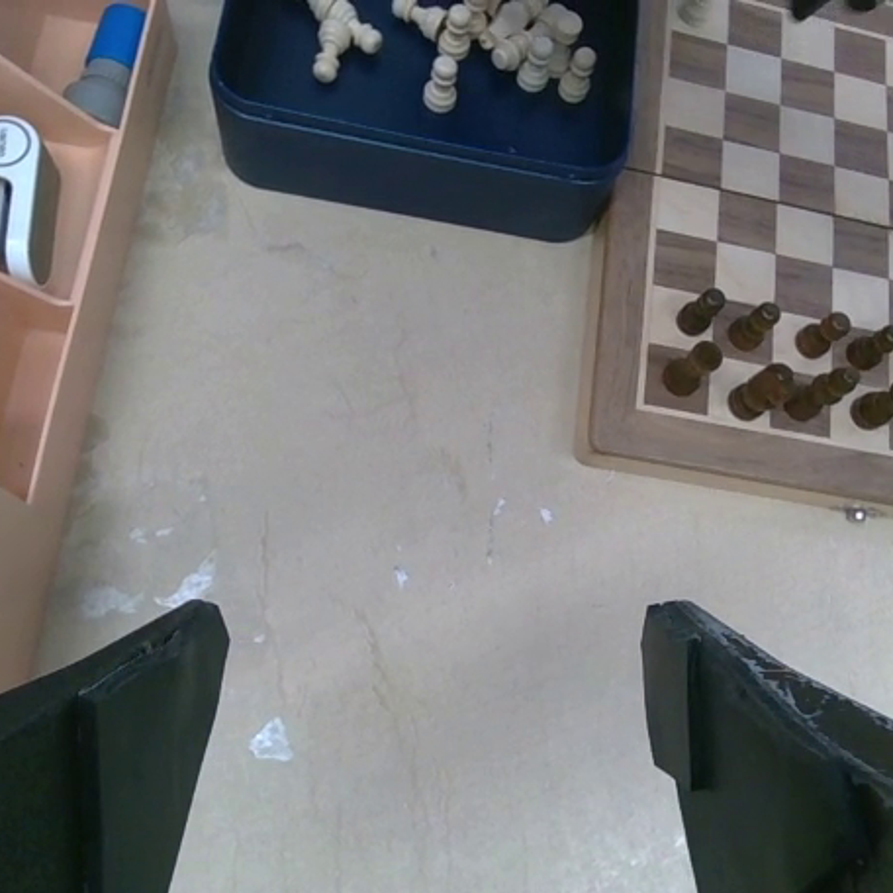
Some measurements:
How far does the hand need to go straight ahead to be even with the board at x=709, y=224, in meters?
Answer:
0.284
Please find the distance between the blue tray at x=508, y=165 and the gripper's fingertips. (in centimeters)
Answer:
26.8
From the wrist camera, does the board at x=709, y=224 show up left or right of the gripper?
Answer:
right
